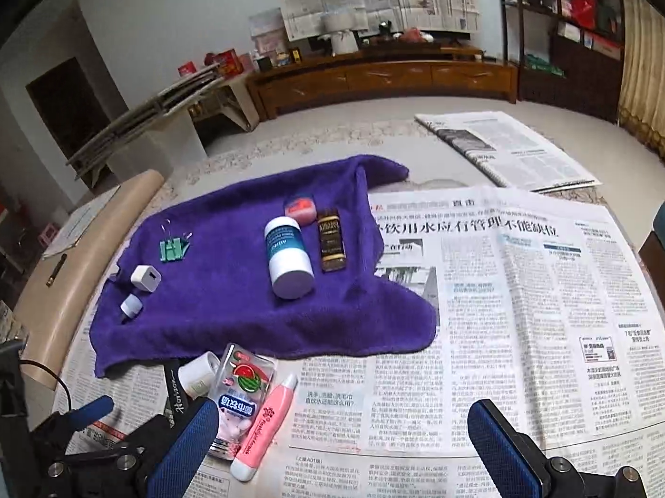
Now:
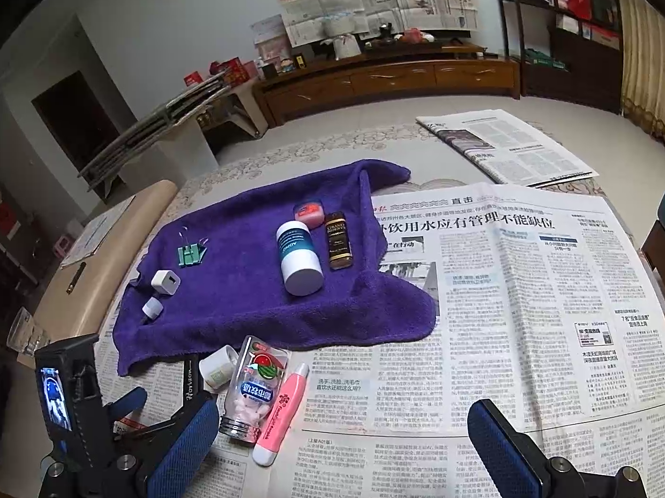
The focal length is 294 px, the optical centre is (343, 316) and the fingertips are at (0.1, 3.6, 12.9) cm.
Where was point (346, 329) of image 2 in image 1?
[338, 338]
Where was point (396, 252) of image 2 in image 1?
[393, 255]
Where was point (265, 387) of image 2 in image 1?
[246, 400]
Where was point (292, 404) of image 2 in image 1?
[277, 419]
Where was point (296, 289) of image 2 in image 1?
[285, 291]
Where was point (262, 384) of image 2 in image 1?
[243, 397]
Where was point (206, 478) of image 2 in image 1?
[188, 494]
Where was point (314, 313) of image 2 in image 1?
[304, 319]
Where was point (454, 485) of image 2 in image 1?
out of view
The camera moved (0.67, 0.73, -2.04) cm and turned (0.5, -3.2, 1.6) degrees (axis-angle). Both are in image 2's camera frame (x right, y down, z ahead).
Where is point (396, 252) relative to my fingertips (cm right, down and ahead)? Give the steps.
Match in image 1: (393, 255)
Lens distortion: small
Without the rotation = (393, 255) rotated by (-0.5, 3.2, -1.6) degrees = (408, 255)
Shift in x = 408 - 396 = 12 px
Pixels from centre = 408 - 343 = 65 px
Depth = (focal length * move right - pixels from centre * move ahead) / shift = (294 * 0.67 - 65 * (-2.04)) / 12 = (196.98 - (-132.6)) / 12 = 329.58 / 12 = 27.5 cm
Right of the camera: about 5.1 cm
Down from the camera: about -6.2 cm
Offset = (right, down, depth) - fingertips = (5.1, -6.2, 27.5) - (0.1, 3.6, 12.9) = (5.0, -9.8, 14.6) cm
Is that point where the fingertips would close? no
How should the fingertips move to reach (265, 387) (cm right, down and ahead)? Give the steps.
Match in image 1: (246, 400)
Lens distortion: too large to triangulate
Depth: about 21.1 cm
Right of the camera: about -5.9 cm
Down from the camera: about 5.3 cm
Offset = (right, down, depth) - fingertips = (-5.9, 5.3, 21.1) - (0.1, 3.6, 12.9) = (-6.0, 1.7, 8.2) cm
Is that point where the fingertips would close? no
